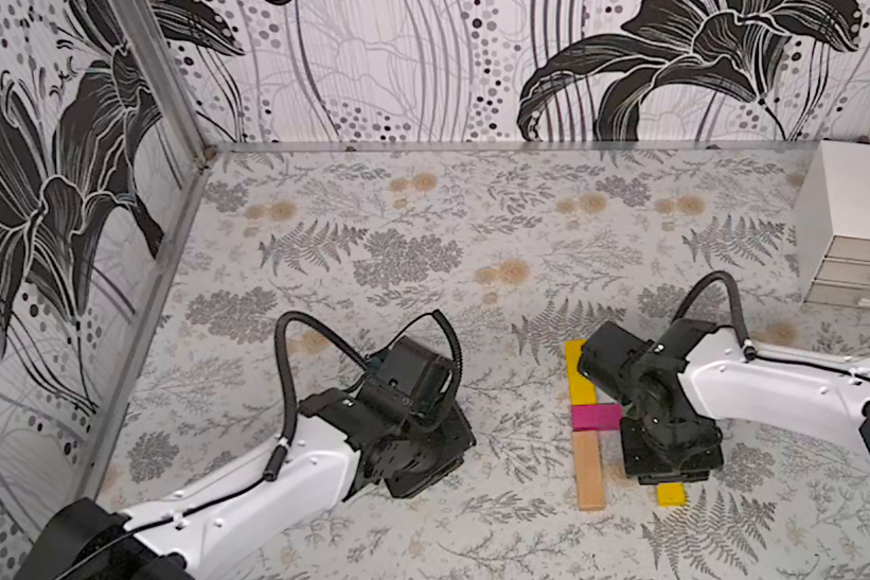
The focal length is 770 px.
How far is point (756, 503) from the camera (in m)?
0.875
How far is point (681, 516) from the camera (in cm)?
86.6
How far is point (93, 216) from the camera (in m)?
0.992
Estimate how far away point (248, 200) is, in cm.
117.8
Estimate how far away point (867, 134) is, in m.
1.271
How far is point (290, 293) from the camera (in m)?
1.061
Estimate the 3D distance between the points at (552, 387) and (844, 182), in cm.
45.8
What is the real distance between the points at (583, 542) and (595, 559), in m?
0.023
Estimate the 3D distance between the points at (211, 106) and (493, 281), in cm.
53.7
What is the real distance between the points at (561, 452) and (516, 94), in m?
0.553
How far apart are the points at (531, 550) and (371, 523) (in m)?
0.182
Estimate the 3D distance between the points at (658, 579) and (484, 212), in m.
0.552
